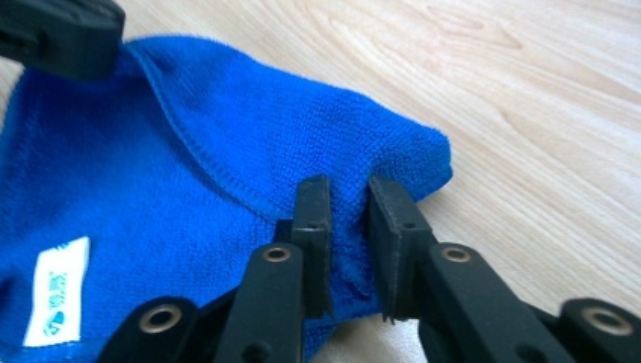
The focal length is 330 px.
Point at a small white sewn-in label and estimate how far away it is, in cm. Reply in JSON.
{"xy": [61, 265], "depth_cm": 12.2}
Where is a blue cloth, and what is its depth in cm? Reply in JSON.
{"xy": [159, 158], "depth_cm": 14.8}
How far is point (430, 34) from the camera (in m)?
0.19
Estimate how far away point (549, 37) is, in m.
0.19
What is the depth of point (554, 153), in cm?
14.9
